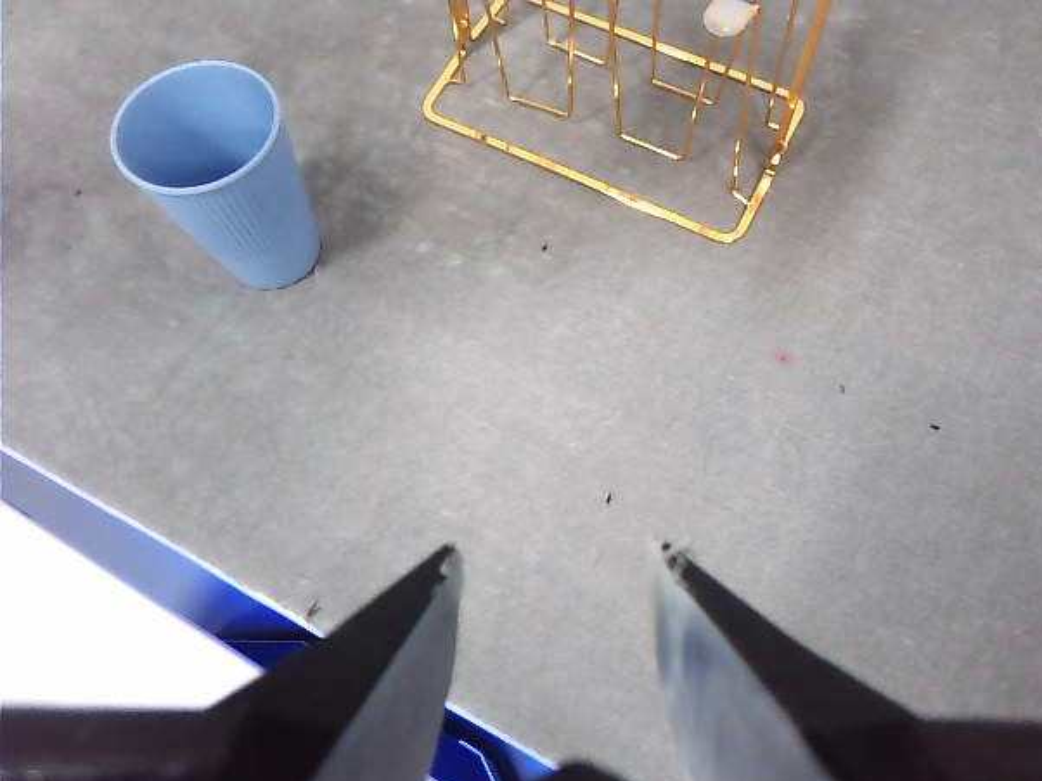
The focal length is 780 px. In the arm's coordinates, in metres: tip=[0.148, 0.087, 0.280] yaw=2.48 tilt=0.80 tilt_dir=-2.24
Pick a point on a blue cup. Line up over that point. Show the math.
Blue cup: pixel (201, 139)
Where the gripper would land: (557, 699)
Gap right in the image ~ -0.199 m
Gap up in the image ~ 0.280 m
Image right, in the arm's axes = (cos(yaw), sin(yaw)) = (cos(2.48), sin(2.48)) = (-0.789, 0.614)
Image up, in the arm's axes = (-sin(yaw), cos(yaw)) = (-0.614, -0.789)
Move = gap right * image right + gap up * image up = -0.199 * (-0.789, 0.614) + 0.280 * (-0.614, -0.789) = (-0.015, -0.343) m
New position = tip + move = (0.148, 0.087) + (-0.015, -0.343) = (0.133, -0.256) m
Length of the move = sqrt((-0.015)**2 + (-0.343)**2) = 0.343 m
Lined up before moving (within 0.02 m)? 0.343 >= 0.02, so no
